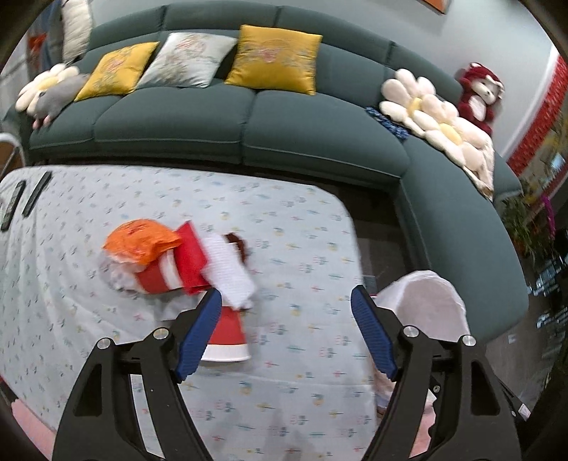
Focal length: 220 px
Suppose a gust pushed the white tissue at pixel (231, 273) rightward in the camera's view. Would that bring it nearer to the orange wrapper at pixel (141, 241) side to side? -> no
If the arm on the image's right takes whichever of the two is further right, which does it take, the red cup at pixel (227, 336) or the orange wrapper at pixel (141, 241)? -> the red cup
